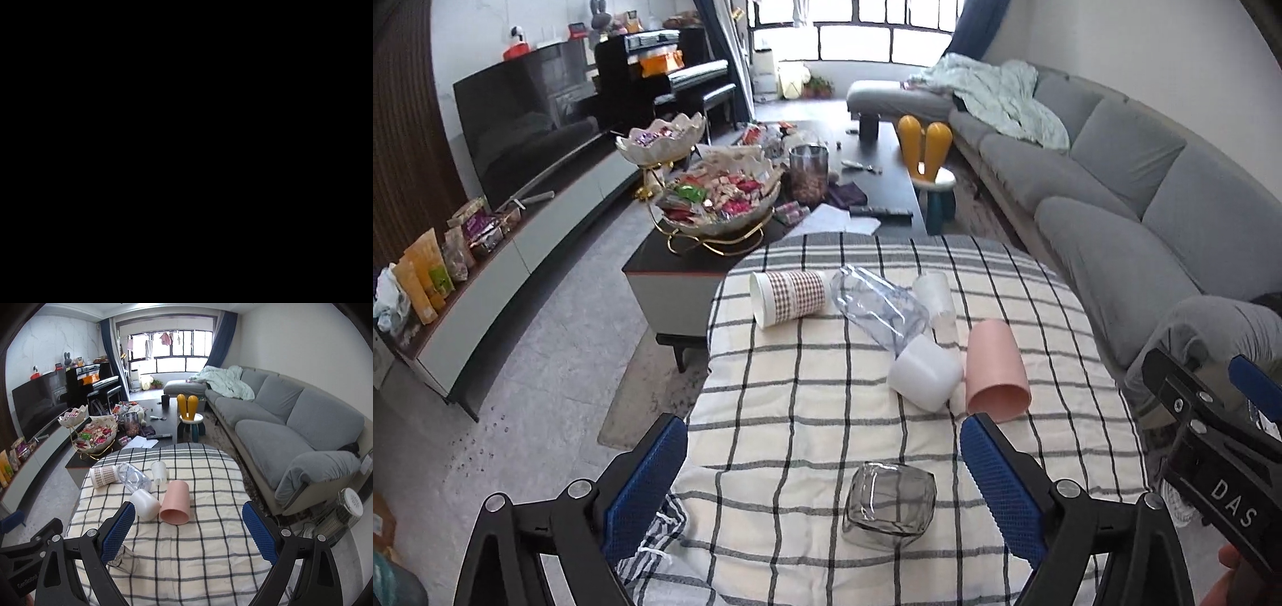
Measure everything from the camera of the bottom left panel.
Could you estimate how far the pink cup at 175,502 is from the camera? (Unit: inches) about 12.9 inches
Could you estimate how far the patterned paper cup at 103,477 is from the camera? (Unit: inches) about 15.9 inches
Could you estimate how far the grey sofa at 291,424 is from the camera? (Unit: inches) about 42.9 inches
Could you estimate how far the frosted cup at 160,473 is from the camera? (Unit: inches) about 17.4 inches
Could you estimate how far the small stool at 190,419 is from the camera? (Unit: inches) about 56.5 inches
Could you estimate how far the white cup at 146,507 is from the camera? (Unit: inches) about 13.0 inches
